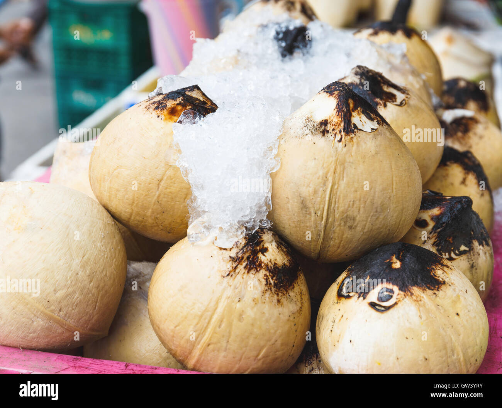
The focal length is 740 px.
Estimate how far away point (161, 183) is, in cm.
54.6
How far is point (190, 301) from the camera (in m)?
0.514
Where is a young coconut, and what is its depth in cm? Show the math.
Location: (343, 178)
Opposite edges: (335, 82), (347, 259)
Size in pixels = √((347 - 335)² + (259 - 82)²) = 177 px
True size ≈ 12.5 cm
Distance from the camera = focal length · true size / size in pixels = 740 · 12.5 / 177 = 52.3 cm
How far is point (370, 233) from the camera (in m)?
0.532
